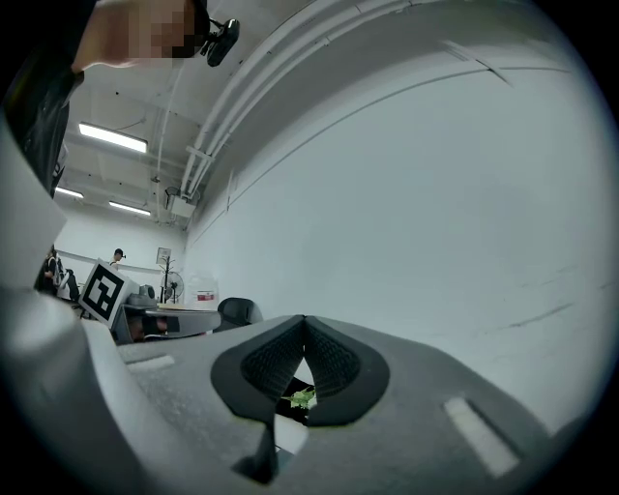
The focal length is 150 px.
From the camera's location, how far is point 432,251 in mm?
379

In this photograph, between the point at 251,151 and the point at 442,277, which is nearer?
the point at 442,277

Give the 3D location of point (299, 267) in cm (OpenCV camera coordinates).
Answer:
(-3.7, 10.8, 72.2)

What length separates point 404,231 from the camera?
0.45 m

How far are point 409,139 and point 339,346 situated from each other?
2.453ft

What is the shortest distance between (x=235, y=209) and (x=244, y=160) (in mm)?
697

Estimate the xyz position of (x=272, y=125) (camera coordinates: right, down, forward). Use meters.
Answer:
(-0.384, -1.344, 1.350)

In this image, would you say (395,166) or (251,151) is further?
(251,151)

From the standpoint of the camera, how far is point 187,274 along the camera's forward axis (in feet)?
10.20

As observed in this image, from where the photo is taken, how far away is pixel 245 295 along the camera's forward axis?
1016 millimetres

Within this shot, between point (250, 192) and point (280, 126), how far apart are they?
2.435 ft

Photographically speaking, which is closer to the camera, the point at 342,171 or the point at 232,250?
the point at 342,171

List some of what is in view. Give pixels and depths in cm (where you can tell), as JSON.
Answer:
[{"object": "flowers", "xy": [302, 396]}, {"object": "chair", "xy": [238, 312], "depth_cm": 89.5}]

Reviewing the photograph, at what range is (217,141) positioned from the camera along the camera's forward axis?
1285mm

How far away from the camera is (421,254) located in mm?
402

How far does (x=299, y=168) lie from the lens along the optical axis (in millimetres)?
864

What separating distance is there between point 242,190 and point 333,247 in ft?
4.09

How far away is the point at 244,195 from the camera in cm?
134.5
